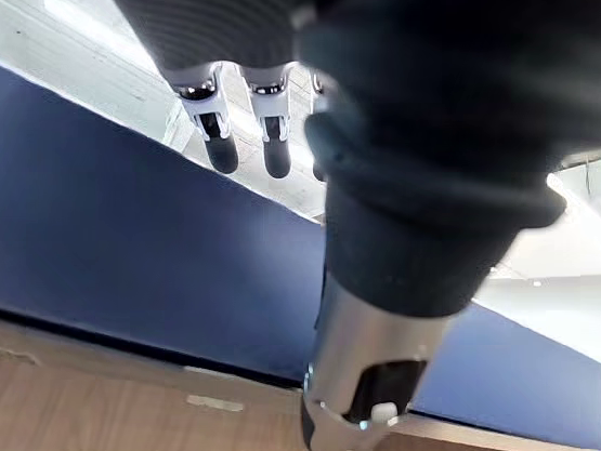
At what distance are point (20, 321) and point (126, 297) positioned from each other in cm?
2.1

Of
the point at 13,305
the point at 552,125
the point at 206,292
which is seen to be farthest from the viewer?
the point at 206,292

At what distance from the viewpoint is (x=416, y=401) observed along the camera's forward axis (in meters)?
0.12

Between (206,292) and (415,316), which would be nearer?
(415,316)

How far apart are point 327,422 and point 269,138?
0.13 m

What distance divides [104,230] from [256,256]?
0.134 feet

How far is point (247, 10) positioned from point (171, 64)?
2.7cm

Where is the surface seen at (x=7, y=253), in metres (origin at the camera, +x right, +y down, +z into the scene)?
(-0.064, 0.006, 0.074)

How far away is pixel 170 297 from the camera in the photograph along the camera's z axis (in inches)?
3.49

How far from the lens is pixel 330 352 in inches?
2.67

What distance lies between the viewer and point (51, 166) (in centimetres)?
8.2

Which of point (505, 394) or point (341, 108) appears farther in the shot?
point (505, 394)

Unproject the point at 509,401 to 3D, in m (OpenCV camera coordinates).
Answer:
(0.099, 0.083, 0.150)

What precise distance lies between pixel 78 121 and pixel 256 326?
0.236ft

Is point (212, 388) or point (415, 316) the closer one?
point (415, 316)

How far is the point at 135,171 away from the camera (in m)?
0.09

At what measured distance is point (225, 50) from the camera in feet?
0.26

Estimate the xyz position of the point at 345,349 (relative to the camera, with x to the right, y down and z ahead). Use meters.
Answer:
(0.009, 0.025, 0.066)

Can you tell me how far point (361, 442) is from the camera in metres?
0.08

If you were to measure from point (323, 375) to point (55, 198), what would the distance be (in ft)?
0.25

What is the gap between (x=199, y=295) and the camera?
3.64 inches

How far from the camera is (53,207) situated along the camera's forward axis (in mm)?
81

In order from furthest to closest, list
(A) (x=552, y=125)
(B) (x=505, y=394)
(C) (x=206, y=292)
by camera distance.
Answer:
(B) (x=505, y=394)
(C) (x=206, y=292)
(A) (x=552, y=125)
